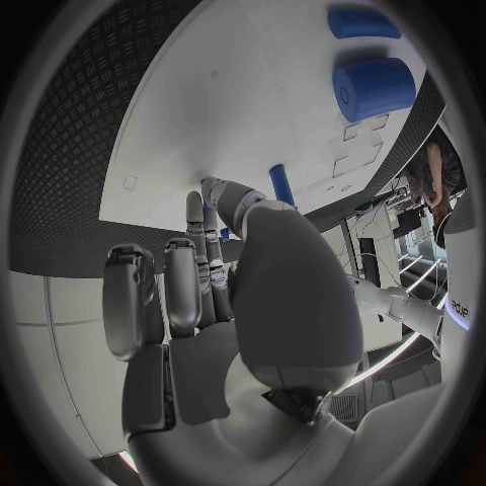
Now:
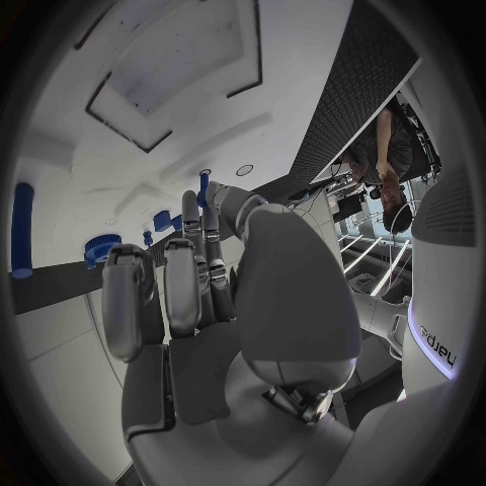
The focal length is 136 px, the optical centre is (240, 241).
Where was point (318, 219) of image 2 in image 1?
[379, 232]
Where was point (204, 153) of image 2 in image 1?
[336, 177]
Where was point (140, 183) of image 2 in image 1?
[304, 185]
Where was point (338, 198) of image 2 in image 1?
[398, 212]
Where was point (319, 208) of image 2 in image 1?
[380, 220]
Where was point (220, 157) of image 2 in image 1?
[340, 179]
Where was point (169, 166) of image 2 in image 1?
[321, 180]
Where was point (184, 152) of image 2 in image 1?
[331, 175]
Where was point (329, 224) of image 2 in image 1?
[389, 239]
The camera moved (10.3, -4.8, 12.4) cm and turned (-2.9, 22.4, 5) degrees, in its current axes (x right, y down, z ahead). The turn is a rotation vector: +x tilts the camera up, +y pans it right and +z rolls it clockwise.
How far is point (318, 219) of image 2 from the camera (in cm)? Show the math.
Match in image 1: (379, 232)
Lens distortion: too large to triangulate
Depth ≈ 127.3 cm
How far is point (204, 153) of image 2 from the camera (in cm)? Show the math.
Match in image 1: (336, 177)
Lens distortion: too large to triangulate
Depth ≈ 10.5 cm
